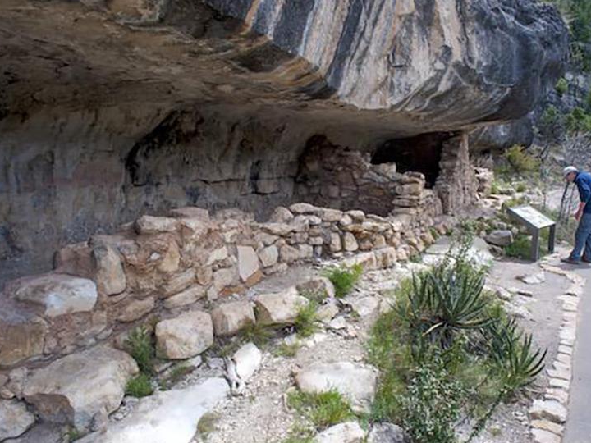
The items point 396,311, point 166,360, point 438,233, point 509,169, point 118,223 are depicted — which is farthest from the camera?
point 509,169

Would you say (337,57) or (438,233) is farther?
(438,233)

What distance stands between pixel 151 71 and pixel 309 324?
7.08 feet

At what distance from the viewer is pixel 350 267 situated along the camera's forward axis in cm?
413

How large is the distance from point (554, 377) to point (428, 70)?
324 cm

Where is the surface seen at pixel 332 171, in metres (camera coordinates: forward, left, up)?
(7.17, -0.59, 0.80)

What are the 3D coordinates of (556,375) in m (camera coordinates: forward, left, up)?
(3.17, -1.85, -1.09)

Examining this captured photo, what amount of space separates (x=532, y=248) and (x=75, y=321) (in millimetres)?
5614

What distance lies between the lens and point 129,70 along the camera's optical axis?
3312 millimetres

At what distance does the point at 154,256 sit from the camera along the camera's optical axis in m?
2.78

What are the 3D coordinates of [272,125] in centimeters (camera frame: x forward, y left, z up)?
(627, 31, 131)

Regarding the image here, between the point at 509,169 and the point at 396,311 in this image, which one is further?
the point at 509,169

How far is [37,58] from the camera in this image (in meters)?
3.07

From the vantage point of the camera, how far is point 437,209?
7234mm

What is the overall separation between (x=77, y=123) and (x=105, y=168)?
621 millimetres

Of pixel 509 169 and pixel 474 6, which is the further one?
pixel 509 169

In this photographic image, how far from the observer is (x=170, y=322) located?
2772 mm

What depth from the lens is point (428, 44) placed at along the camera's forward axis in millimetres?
4661

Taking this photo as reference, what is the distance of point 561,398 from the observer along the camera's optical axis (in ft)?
9.48

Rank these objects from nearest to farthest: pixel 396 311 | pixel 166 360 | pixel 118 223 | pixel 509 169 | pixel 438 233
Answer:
pixel 166 360
pixel 396 311
pixel 118 223
pixel 438 233
pixel 509 169

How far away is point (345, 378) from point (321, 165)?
16.1ft

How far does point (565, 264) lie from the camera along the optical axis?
602 centimetres

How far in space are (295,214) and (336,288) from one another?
0.89 meters
